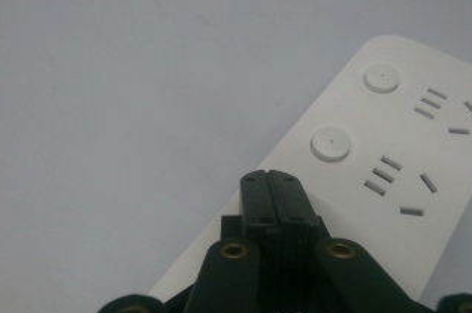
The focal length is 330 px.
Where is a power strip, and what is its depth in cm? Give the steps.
Pixel: (386, 149)
Edges: (327, 87), (469, 198)
Apparent size = sqrt((469 - 327)^2 + (198 - 87)^2) = 180 px
Real size ≈ 6.7 cm
Distance from the camera = focal length * real size / apparent size = 330 * 6.7 / 180 = 12.3 cm
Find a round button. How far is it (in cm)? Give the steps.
Pixel: (330, 145)
Edges: (311, 144), (350, 144)
Apparent size = 350 - 311 = 39 px
Real size ≈ 1.5 cm
Distance from the camera = focal length * real size / apparent size = 330 * 1.5 / 39 = 12.7 cm
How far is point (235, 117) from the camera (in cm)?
17.1
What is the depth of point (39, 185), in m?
0.156
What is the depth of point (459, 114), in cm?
12.9
